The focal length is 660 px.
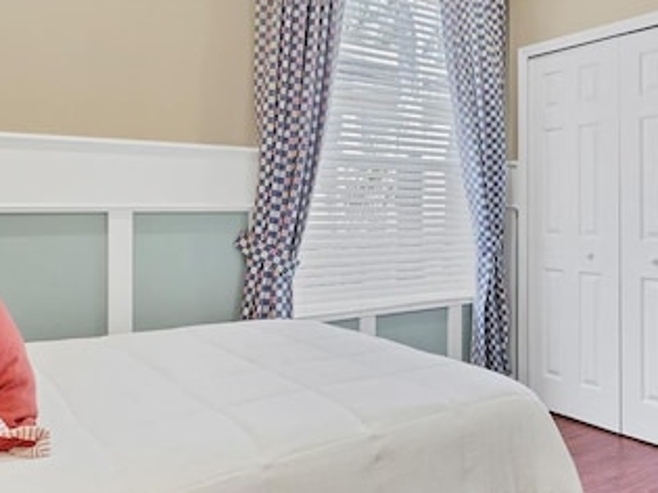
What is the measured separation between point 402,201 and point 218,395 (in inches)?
80.3

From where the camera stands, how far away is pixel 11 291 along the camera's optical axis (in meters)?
2.49

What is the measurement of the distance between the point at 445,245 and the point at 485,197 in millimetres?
338

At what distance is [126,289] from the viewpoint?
8.75 feet

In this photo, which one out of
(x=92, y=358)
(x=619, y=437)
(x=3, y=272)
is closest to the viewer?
(x=92, y=358)

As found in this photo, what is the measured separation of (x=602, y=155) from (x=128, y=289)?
2296 millimetres

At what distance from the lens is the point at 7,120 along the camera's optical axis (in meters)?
2.47

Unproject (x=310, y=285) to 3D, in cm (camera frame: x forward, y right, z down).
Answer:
(312, -8, 18)

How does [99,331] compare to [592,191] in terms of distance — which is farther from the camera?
[592,191]

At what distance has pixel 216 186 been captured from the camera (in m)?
2.85

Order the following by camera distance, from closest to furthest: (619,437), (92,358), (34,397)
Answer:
(34,397)
(92,358)
(619,437)

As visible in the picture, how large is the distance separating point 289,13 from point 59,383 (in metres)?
1.83

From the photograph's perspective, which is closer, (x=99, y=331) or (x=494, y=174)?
(x=99, y=331)

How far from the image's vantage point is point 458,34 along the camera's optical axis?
3409mm

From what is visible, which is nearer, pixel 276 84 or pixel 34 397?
pixel 34 397

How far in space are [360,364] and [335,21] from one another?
1.76 metres

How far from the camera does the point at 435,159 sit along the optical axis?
3.50 metres

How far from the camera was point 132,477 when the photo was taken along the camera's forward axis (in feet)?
3.70

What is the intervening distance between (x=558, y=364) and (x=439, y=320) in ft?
2.27

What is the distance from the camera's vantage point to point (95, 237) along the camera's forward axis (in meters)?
2.63

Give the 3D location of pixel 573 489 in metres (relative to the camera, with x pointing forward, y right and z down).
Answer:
(1.50, 0.57, 0.56)

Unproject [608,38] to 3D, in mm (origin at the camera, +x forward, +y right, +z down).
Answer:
(3147, 1390, -1031)

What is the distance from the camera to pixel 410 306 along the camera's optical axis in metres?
3.42
